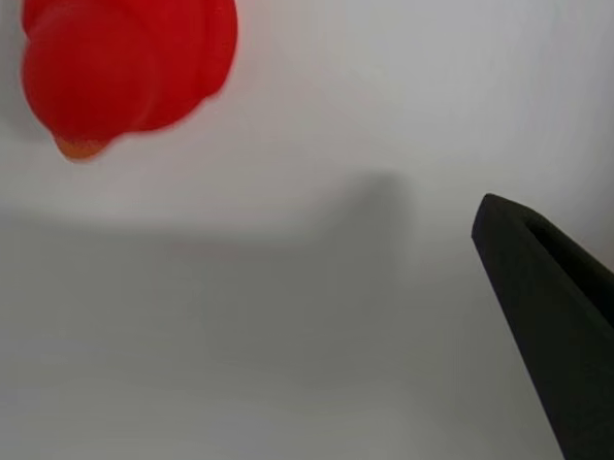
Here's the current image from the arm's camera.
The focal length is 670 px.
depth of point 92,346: 18.3 centimeters
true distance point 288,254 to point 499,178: 5.1 centimeters
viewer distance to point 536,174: 15.8 centimeters
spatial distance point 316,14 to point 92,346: 10.8 centimeters
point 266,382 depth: 18.3 centimeters
